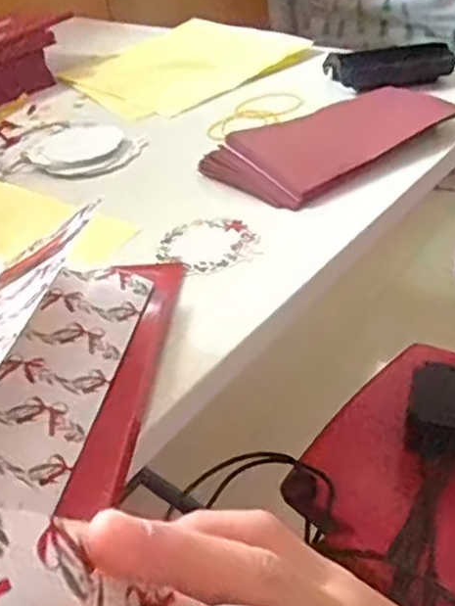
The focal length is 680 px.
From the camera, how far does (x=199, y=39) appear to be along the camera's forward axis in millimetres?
818

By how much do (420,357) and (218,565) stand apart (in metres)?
0.609

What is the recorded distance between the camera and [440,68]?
63.5 cm

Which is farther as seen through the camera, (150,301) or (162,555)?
(150,301)

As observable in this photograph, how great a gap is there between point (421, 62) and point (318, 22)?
0.991 metres

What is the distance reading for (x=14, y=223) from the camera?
51.4 centimetres

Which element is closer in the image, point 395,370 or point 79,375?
point 79,375

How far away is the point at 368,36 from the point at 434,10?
0.150 meters

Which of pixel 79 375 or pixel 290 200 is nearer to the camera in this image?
pixel 79 375

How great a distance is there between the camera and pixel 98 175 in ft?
1.853

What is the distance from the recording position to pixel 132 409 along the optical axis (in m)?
0.344

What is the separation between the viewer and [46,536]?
14.4 cm

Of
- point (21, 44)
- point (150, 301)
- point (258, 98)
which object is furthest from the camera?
point (21, 44)

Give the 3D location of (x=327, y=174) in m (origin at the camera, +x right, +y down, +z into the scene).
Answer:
(0.076, -0.097, 0.510)

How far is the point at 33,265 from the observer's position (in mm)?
358

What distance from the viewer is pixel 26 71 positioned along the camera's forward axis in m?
0.749

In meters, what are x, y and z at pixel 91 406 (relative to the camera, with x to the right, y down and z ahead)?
(-0.065, 0.050, 0.334)

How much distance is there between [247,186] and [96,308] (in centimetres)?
18.5

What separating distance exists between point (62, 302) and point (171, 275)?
3.22 inches

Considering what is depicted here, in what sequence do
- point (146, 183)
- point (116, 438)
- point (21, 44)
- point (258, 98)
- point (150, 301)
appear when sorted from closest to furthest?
point (116, 438)
point (150, 301)
point (146, 183)
point (258, 98)
point (21, 44)

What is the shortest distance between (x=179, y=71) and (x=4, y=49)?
0.599 feet

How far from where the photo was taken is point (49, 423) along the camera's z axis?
321 mm

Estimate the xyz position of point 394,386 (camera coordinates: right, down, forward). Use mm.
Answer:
(180, 90, 721)
